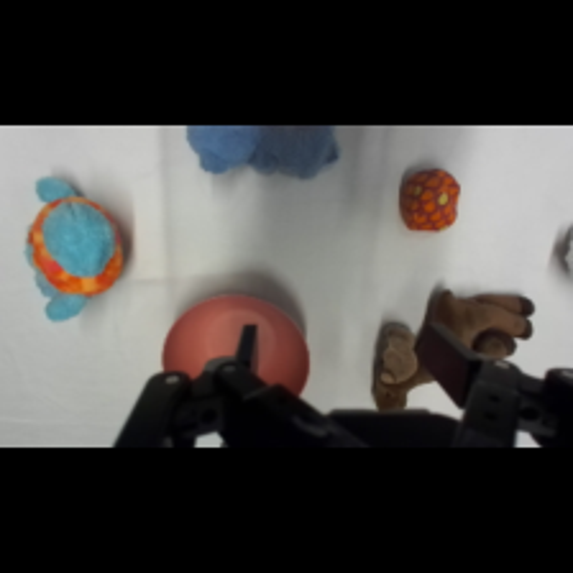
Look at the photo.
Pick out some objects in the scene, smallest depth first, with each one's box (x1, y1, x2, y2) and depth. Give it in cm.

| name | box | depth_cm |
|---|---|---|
| blue orange turtle plush | [26, 179, 123, 322] | 30.2 |
| blue plush toy | [187, 125, 338, 179] | 31.2 |
| orange patterned ball | [399, 169, 460, 233] | 32.1 |
| brown plush toy | [373, 292, 535, 412] | 37.3 |
| pink bowl | [164, 297, 310, 396] | 41.8 |

